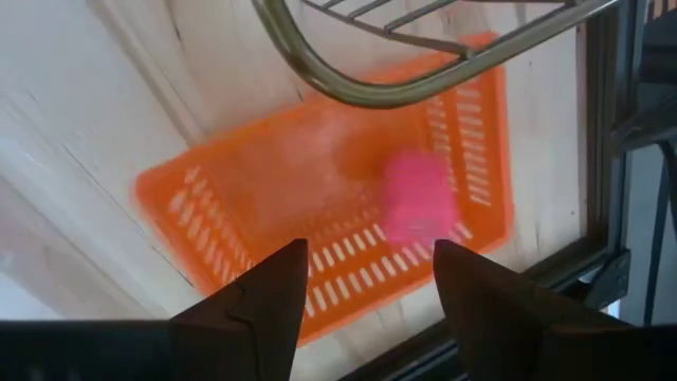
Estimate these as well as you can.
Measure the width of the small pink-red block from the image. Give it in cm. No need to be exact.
4 centimeters
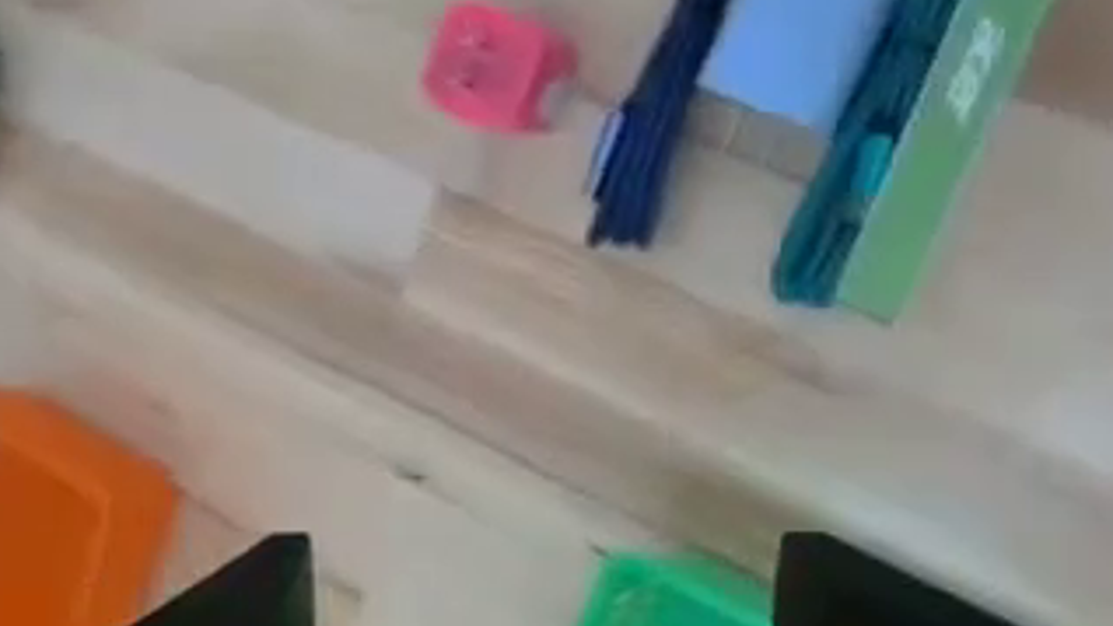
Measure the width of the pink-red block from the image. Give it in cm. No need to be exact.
5 centimeters
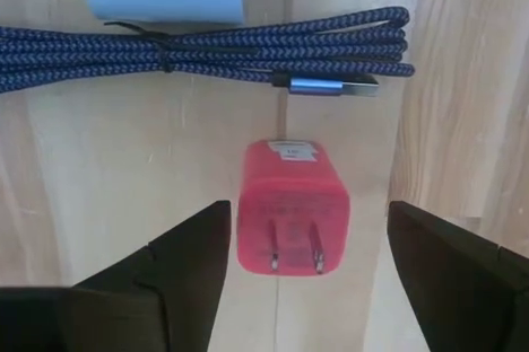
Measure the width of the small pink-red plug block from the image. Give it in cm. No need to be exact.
3 centimeters
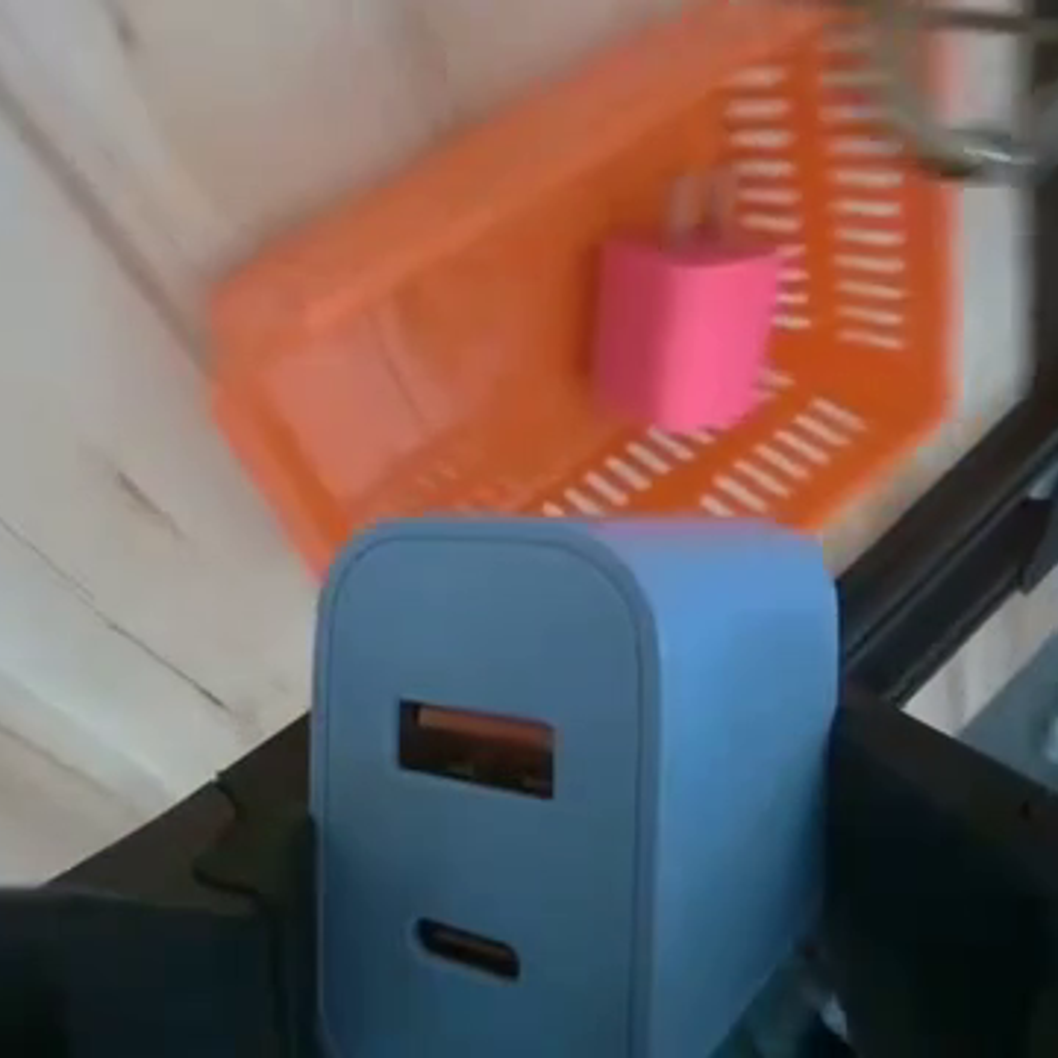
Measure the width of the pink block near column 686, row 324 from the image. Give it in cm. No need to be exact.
4 centimeters
